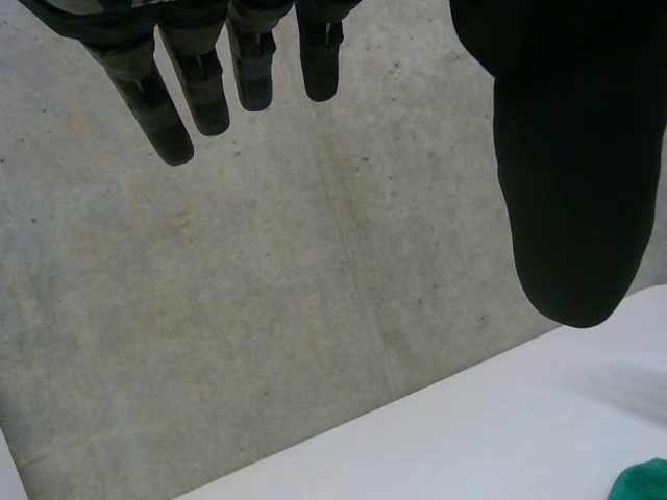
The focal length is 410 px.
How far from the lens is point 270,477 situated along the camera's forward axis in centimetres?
60.9

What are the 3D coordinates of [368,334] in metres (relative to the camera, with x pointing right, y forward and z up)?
(0.060, 0.720, -0.143)

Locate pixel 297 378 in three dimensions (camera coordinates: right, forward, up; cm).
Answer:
(-6.2, 68.8, -21.1)

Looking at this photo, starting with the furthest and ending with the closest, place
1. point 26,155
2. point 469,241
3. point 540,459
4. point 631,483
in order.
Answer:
point 469,241 → point 26,155 → point 540,459 → point 631,483

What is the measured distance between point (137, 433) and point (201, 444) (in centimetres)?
9.9

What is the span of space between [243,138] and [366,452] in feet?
1.714

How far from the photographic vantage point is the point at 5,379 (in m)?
0.583

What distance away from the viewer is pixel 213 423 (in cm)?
65.3

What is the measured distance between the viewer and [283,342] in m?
0.682

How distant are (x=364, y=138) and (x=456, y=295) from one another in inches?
13.18

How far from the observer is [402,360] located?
2.413 ft

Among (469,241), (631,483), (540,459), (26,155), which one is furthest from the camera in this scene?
(469,241)

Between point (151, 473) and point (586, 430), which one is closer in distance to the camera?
point (586, 430)

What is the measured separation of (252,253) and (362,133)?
28.1cm

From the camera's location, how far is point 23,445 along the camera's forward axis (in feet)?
1.927

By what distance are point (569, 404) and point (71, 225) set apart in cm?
76.4

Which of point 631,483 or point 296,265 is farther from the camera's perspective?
point 296,265

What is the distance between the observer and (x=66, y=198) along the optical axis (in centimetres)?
60.2

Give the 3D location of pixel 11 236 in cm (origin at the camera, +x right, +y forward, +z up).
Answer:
(-46.5, 58.5, 2.4)

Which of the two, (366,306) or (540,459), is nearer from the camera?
(540,459)

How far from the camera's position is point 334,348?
27.70 inches

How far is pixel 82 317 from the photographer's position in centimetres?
60.7

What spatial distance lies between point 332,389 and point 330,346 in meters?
0.074
